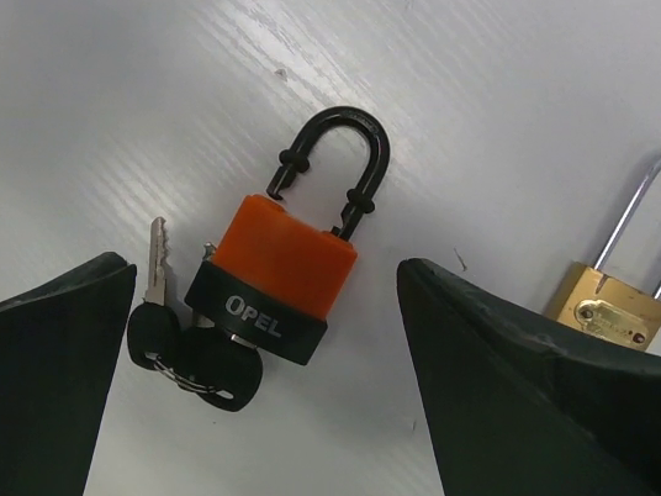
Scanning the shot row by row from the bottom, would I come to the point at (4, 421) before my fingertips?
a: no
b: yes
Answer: b
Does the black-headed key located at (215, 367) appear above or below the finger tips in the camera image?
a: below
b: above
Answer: a
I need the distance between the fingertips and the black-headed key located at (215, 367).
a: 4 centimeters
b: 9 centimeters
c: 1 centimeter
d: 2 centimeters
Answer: a
